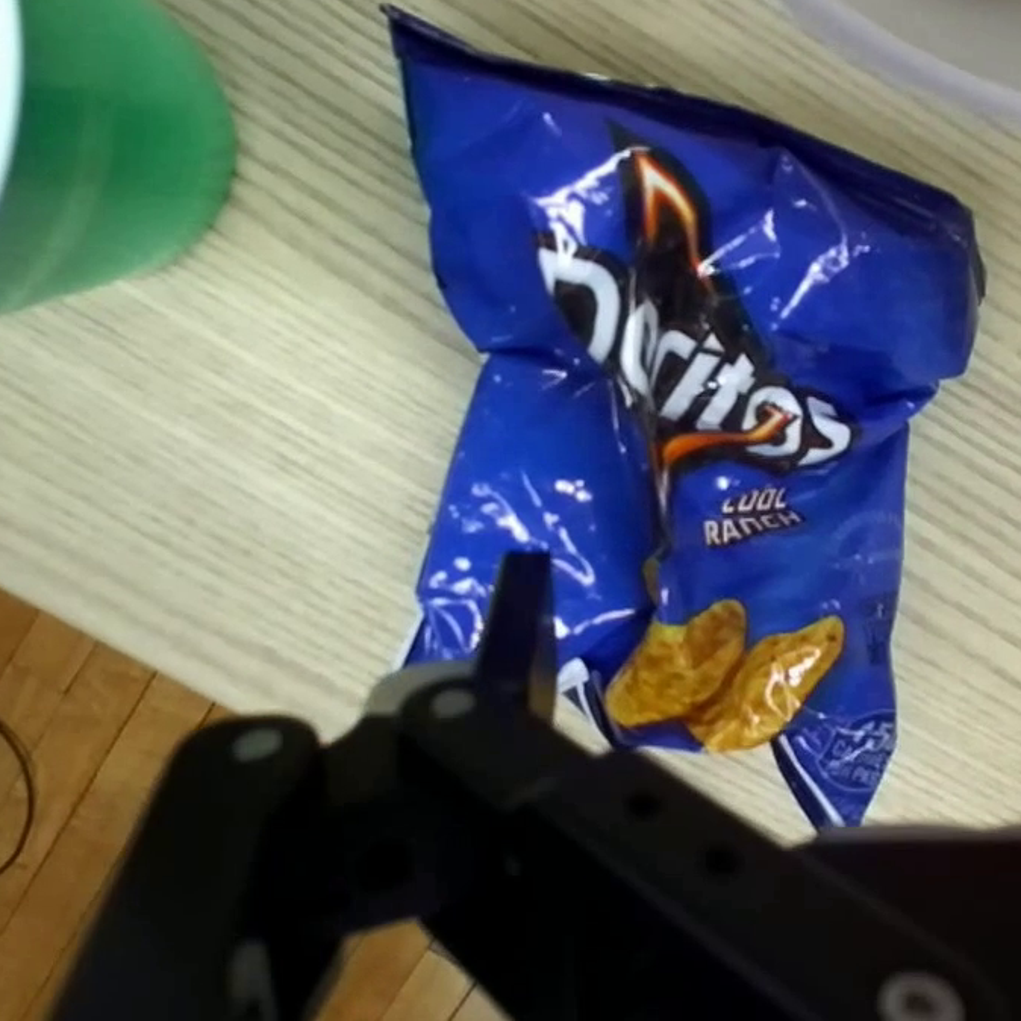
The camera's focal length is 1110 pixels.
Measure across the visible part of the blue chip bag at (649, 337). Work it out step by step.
True span ≈ 12.2 cm
Endpoints: (577, 704), (696, 99)
Span in pixels = √((696 − 577)² + (704 − 99)²) = 617 px
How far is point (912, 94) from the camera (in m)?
0.230
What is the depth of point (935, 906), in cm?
8.6
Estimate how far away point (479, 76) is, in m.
0.185
